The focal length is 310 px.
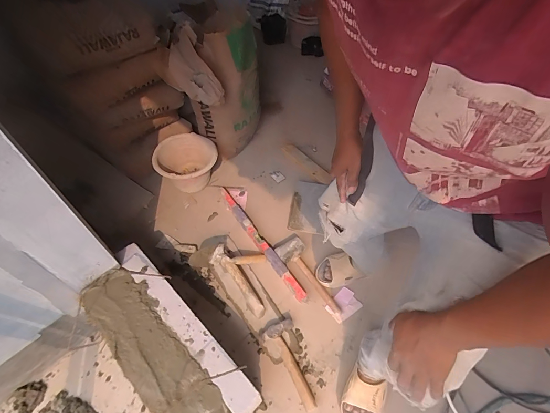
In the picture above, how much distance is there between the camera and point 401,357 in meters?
0.488

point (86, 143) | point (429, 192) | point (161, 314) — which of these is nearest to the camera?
point (429, 192)

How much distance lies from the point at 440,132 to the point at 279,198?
1121 mm

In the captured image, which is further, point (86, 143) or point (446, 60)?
point (86, 143)

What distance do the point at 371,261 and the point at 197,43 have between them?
0.953 metres

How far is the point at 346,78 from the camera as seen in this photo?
0.567 m

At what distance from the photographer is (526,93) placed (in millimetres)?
185

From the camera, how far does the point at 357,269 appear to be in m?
1.086

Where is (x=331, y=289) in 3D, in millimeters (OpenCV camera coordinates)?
(205, 300, 1137)

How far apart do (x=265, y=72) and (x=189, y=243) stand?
1464 mm

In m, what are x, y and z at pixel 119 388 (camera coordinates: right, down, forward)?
(-0.465, 0.543, 0.939)

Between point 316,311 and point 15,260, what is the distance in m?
0.846

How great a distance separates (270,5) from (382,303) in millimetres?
2057

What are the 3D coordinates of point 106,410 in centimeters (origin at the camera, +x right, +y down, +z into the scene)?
(-48.9, 58.9, 90.7)

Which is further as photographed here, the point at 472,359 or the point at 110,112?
the point at 110,112

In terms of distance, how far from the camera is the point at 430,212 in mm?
501

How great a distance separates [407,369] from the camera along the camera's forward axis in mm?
489

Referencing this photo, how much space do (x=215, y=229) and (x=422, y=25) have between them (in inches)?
44.50

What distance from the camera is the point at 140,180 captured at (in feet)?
4.348

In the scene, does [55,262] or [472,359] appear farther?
[55,262]

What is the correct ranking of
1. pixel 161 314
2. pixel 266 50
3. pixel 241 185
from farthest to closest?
pixel 266 50 → pixel 241 185 → pixel 161 314

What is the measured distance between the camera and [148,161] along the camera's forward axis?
136.5 centimetres

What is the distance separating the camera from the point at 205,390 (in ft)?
2.488
